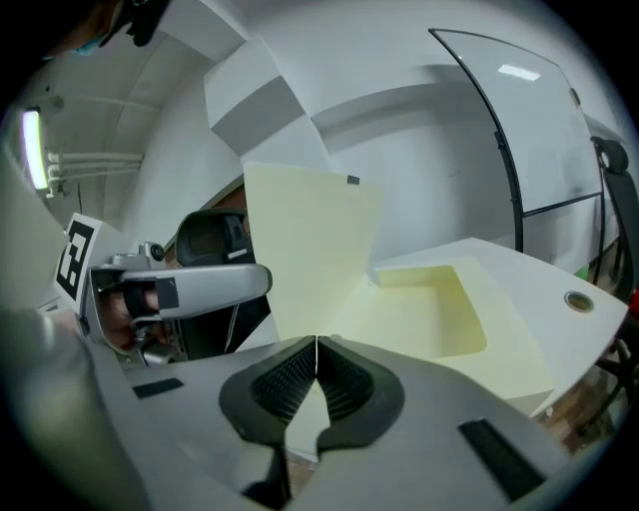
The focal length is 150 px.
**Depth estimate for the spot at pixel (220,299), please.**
8.2 cm.

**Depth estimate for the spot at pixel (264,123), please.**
50.9 cm.

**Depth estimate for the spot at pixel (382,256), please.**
76.5 cm.

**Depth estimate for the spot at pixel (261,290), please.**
10.0 cm.

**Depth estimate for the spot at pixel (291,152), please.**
56.8 cm.

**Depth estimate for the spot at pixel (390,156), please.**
61.0 cm.

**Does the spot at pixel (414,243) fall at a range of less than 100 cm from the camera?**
Yep.

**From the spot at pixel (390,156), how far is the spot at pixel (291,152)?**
47.3 cm.

